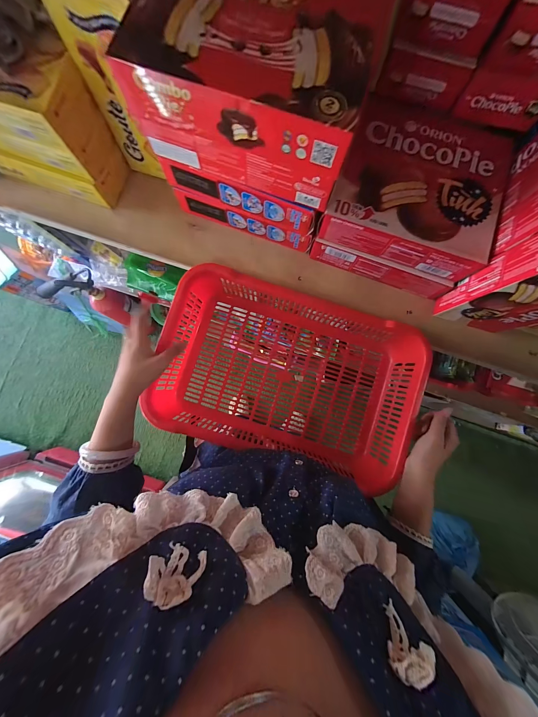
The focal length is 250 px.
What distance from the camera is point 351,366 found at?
0.521m

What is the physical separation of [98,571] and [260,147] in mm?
415

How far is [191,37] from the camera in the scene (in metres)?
0.249

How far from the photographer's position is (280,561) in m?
0.183

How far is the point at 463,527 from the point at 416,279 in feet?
5.272

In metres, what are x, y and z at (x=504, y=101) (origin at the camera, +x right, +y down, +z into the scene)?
(0.329, -0.359, 0.343)

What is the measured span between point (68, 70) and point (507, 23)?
1.810ft

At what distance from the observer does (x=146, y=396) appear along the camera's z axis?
0.418 m

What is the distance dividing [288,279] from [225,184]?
7.02 inches

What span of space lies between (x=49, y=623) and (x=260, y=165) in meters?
0.436

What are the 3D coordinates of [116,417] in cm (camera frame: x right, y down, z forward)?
(-20.8, 8.0, 33.5)

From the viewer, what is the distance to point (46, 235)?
73.1 centimetres

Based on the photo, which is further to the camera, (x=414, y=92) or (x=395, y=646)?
(x=414, y=92)

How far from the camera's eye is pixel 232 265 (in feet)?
1.519

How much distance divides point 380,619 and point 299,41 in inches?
20.87

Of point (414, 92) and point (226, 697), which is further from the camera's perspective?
point (414, 92)

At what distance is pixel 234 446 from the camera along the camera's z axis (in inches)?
17.03

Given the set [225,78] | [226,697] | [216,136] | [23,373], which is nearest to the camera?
[226,697]

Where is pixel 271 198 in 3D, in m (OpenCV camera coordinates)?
(0.004, -0.235, 0.361)

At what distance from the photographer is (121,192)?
0.471 metres

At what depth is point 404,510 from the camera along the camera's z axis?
0.385m

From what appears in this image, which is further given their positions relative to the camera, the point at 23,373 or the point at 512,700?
the point at 23,373

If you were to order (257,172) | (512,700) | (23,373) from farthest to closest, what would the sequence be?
(23,373), (257,172), (512,700)
